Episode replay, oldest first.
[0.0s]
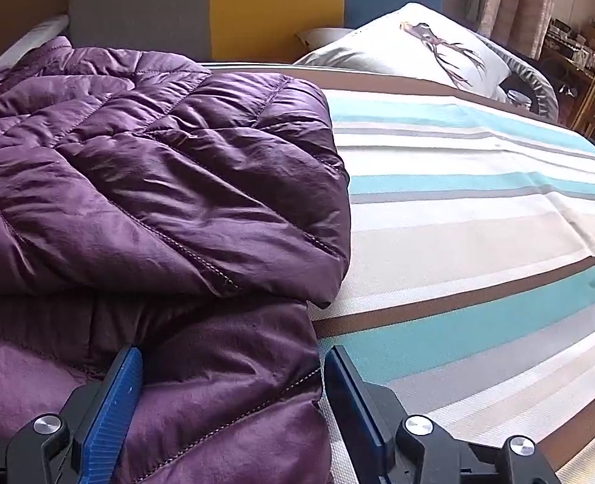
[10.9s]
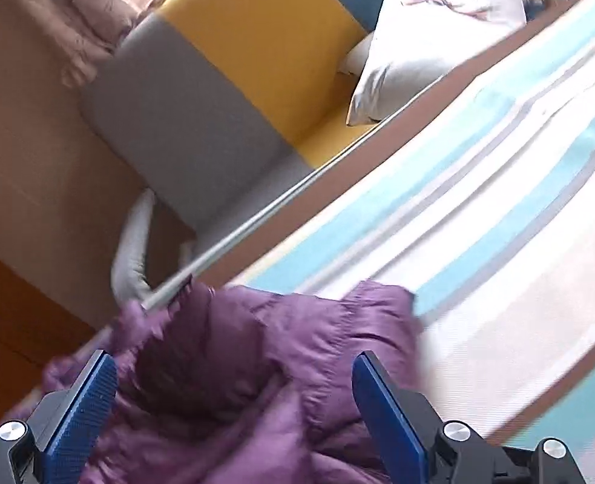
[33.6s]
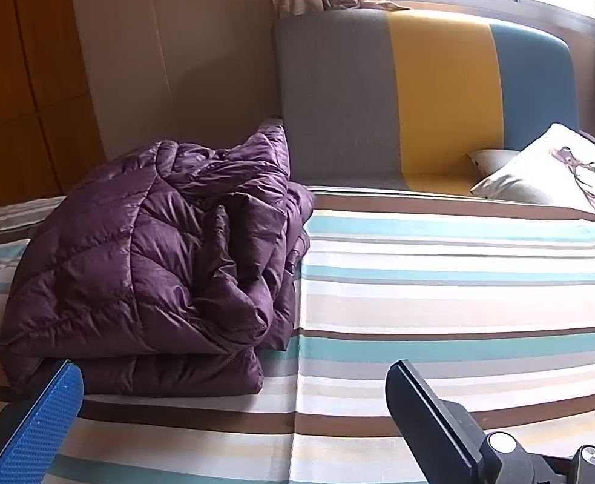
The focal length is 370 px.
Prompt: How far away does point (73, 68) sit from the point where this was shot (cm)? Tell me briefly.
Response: The range from the camera to point (73, 68) is 127.8 centimetres.

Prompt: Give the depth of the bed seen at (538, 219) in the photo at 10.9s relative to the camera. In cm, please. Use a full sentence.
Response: Measured from the camera, the bed seen at (538, 219) in the photo at 10.9s is 16.7 centimetres away.

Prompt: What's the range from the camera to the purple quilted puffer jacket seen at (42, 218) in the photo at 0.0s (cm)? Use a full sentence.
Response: The distance between the lens and the purple quilted puffer jacket seen at (42, 218) in the photo at 0.0s is 10.2 centimetres.

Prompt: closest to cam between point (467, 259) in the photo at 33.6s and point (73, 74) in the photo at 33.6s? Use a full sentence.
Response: Of point (467, 259) in the photo at 33.6s and point (73, 74) in the photo at 33.6s, nearest the camera position is point (467, 259) in the photo at 33.6s.

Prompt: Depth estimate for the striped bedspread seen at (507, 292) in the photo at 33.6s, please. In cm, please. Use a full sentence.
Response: Along the camera's viewing axis, the striped bedspread seen at (507, 292) in the photo at 33.6s is 30.6 centimetres out.

